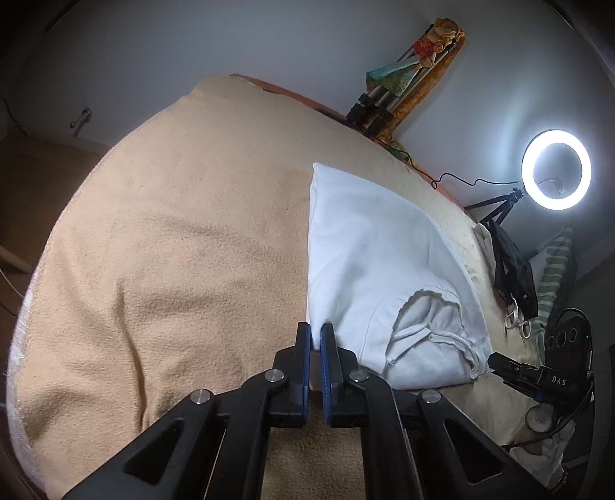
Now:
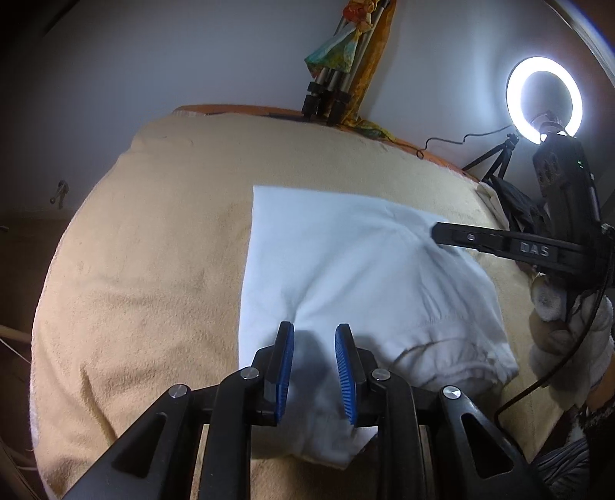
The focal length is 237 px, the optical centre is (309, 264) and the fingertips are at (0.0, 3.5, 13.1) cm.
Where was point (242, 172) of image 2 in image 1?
[299, 150]
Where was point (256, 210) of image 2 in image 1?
[319, 183]
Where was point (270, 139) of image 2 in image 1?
[321, 131]
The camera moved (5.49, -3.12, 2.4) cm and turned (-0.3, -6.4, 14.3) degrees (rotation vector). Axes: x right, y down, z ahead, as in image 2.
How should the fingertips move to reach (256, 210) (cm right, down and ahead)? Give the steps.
In image 1: (319, 183)
Lens distortion: small
With the camera's turn undone = (319, 183) rotated by (0.3, 6.4, -14.3) degrees = (325, 178)
Disparity in x = 325 − 256 = 69 px
Pixels from centre = 325 − 309 = 16 px
Depth = (focal length × move right − pixels from centre × move ahead) ÷ disparity = (237 × 5.49 − 16 × 2.4) ÷ 69 = (1301.13 − 38.4) ÷ 69 = 1262.73 ÷ 69 = 18.3 cm
Right of the camera ≈ -4.3 cm
Down from the camera ≈ -4.3 cm
From the fingertips = (right, down, depth) − fingertips = (-4.3, -4.3, 18.3) − (0.0, 3.5, 13.1) = (-4.3, -7.8, 5.2) cm
Is that point where the fingertips would close? no
